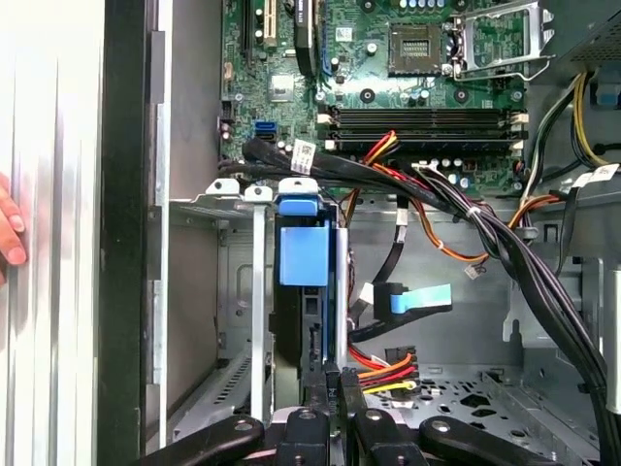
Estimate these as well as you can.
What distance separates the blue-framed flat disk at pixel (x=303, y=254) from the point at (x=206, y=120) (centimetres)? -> 16.4
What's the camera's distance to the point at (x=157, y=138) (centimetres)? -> 16.6
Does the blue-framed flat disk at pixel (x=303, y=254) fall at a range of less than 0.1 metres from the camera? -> No.
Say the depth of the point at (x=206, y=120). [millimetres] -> 285
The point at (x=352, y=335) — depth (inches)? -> 8.8
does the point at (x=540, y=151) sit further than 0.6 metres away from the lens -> No.
